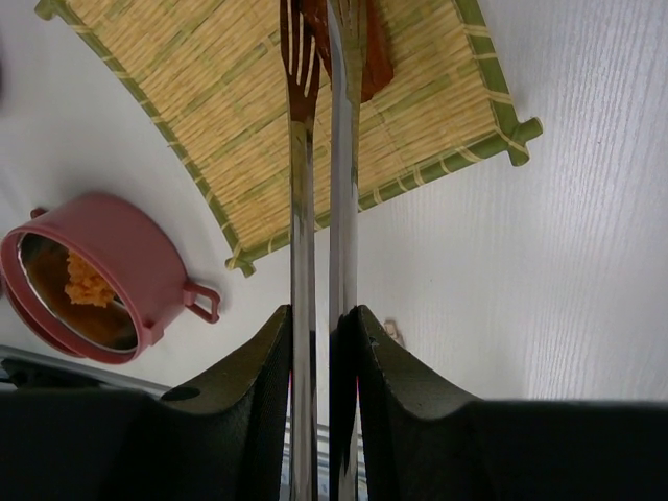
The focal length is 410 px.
What distance is the surface at x=355, y=420 from the camera at? Tell me briefly. Answer: Maybe 0.125 m.
What distance is the surface at x=524, y=334 from the camera at? Tell me briefly. Answer: Maybe 0.284 m.
What distance is the surface at x=543, y=288 from the camera at? Tell me briefly. Answer: Maybe 0.261 m.
What distance is the surface at x=228, y=264 from the camera at? Tell me briefly. Answer: Maybe 0.301 m.
What distance is the surface at x=276, y=121 from the camera at? Tell me briefly. Answer: Maybe 0.257 m.
What distance is the surface at x=450, y=152 from the camera at? Tell me briefly. Answer: Maybe 0.221 m.
If I drew a straight line from the surface at x=276, y=121 to the surface at x=228, y=264, how long would it be? Tell me briefly. Answer: Roughly 0.110 m in a straight line.
Based on this photo, what's the distance between the surface at x=355, y=420 and the surface at x=543, y=288? Tell me briefly. Answer: Estimated: 0.188 m.
